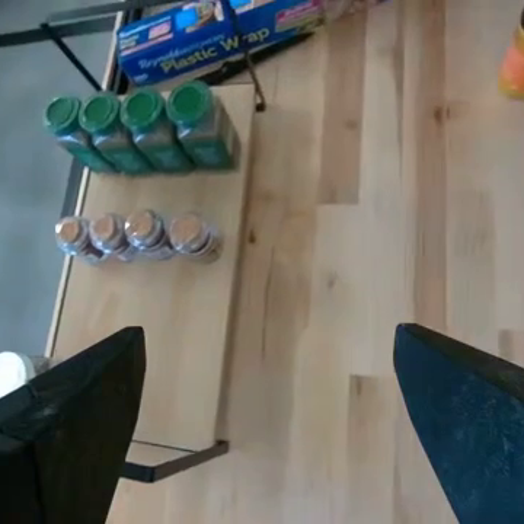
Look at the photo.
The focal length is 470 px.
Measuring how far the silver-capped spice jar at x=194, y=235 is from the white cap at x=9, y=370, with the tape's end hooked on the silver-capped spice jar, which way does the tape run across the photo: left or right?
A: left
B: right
A: left
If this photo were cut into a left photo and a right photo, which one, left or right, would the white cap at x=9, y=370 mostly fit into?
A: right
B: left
B: left
